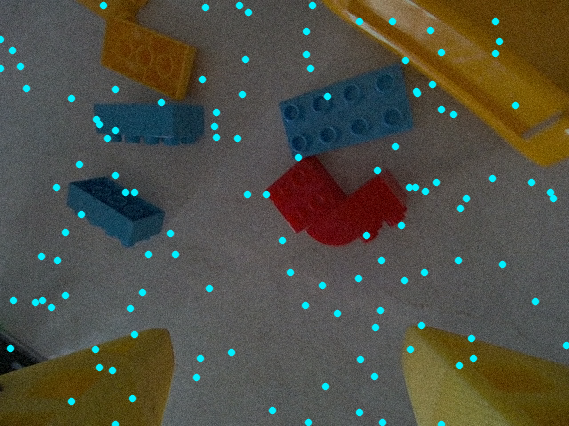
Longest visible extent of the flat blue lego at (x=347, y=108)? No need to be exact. 63 millimeters
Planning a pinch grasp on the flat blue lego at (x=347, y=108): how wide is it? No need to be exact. 31 millimeters
